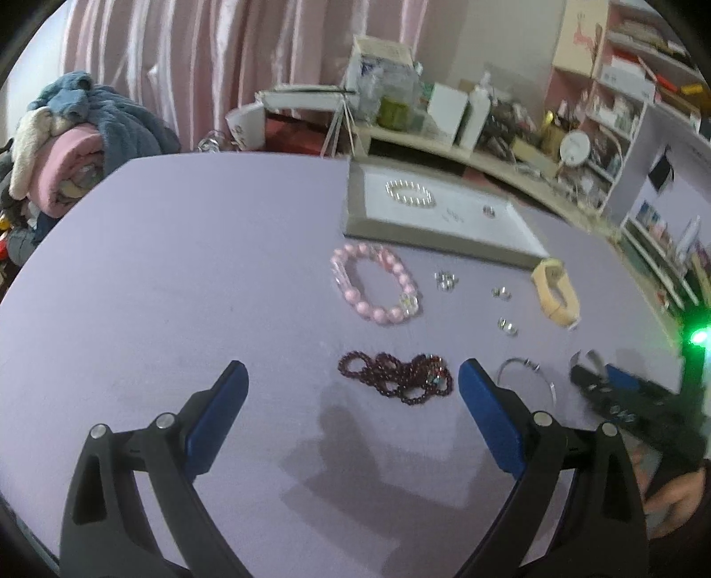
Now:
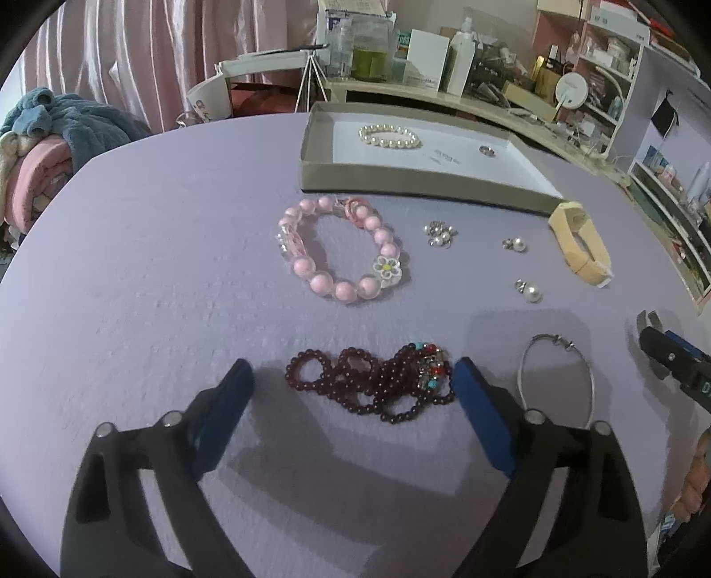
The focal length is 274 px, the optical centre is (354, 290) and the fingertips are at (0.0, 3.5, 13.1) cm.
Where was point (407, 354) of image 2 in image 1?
[420, 360]
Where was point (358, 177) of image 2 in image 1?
[387, 231]
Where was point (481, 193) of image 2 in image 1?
[480, 250]
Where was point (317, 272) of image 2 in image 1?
[361, 299]
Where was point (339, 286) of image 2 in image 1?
[376, 311]
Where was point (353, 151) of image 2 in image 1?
[382, 205]
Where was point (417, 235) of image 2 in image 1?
[429, 280]
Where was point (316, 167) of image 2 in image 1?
[357, 220]
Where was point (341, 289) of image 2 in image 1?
[377, 313]
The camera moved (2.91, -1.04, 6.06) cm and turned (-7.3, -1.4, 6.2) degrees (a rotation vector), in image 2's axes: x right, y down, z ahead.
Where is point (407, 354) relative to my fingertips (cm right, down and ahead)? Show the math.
In image 1: (420, 360)
Lens distortion: small
With the camera's turn undone = (420, 360) rotated by (7.3, 1.4, -6.2) degrees = (431, 316)
Disparity in y = 316 - 354 = -38 px
Pixels from centre = 316 - 290 = 26 px
Depth = (focal length · move down - pixels from centre · move ahead) / disparity = (274 · (-1.04) - 26 · 6.06) / (-38) = (-284.96 - 157.56) / (-38) = -442.52 / (-38) = 11.6 cm
Right of the camera = (x - centre x) · depth / focal length = (407 - 354) · 11.6 / 274 = 2.2 cm
Down from the camera = (y - centre y) · depth / focal length = (354 - 290) · 11.6 / 274 = 2.7 cm
Offset = (right, down, depth) - fingertips = (2.2, 2.7, 11.6) - (0.0, 3.5, 13.1) = (2.2, -0.8, -1.5) cm
Between the fingers? maybe
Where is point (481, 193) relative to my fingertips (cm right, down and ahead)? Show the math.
In image 1: (480, 250)
Lens distortion: too large to triangulate
Depth by eye ≈ 20.4 cm
Right of the camera ≈ 10.8 cm
Down from the camera ≈ -8.3 cm
Offset = (right, down, depth) - fingertips = (10.8, -8.3, 20.4) - (0.0, 3.5, 13.1) = (10.8, -11.8, 7.3) cm
Between the fingers? no
